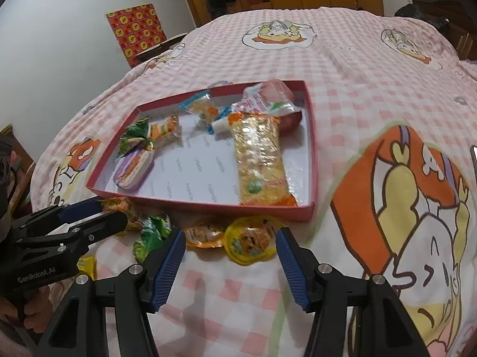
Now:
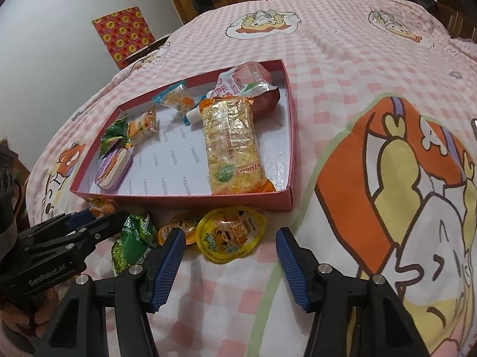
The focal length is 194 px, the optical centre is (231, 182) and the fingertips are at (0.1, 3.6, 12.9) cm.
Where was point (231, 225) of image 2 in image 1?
[256, 231]
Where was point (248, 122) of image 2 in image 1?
[276, 140]
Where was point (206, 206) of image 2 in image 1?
[230, 214]
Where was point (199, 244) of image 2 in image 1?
[226, 248]
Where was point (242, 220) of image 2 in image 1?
[266, 228]
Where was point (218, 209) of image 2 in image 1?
[244, 217]
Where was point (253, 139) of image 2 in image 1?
[280, 156]
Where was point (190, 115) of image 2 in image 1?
[215, 125]
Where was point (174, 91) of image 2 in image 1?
[200, 100]
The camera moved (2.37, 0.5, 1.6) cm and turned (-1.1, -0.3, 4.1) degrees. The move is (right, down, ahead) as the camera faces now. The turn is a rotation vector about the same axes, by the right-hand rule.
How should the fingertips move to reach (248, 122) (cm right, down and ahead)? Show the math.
Match in image 1: (276, 140)
Lens distortion: small
With the camera's turn undone = (276, 140) rotated by (1.1, 0.3, -4.1) degrees = (274, 133)
Parallax in x = 274 − 248 = 26 px
Pixels from centre = 274 − 231 = 43 px
Depth = (focal length × move right − pixels from centre × move ahead) ÷ parallax = (194 × 2.37 − 43 × 1.6) ÷ 26 = (459.78 − 68.8) ÷ 26 = 390.98 ÷ 26 = 15.0 cm
Right of the camera ≈ 1.3 cm
Down from the camera ≈ -4.8 cm
From the fingertips = (right, down, depth) − fingertips = (1.3, -4.8, 15.0) − (0.1, 3.6, 12.9) = (1.2, -8.4, 2.1) cm
Would closing now pinch that exact spot? no
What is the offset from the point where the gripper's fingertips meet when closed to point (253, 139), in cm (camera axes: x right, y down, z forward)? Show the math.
Match in image 1: (280, 156)
Lens distortion: small
With the camera's turn undone = (280, 156) rotated by (1.1, 0.3, -4.1) degrees = (279, 149)
Parallax in x = 279 − 253 = 26 px
Pixels from centre = 279 − 231 = 48 px
Depth = (focal length × move right − pixels from centre × move ahead) ÷ parallax = (194 × 2.37 − 48 × 1.6) ÷ 26 = (459.78 − 76.8) ÷ 26 = 382.98 ÷ 26 = 14.7 cm
Right of the camera = (x − centre x) × depth ÷ focal length = (253 − 231) × 14.7 ÷ 194 = 1.7 cm
Down from the camera = (y − centre y) × depth ÷ focal length = (139 − 182) × 14.7 ÷ 194 = -3.3 cm
From the fingertips = (right, down, depth) − fingertips = (1.7, -3.3, 14.7) − (0.1, 3.6, 12.9) = (1.6, -6.9, 1.8) cm
Would closing now pinch that exact spot? no
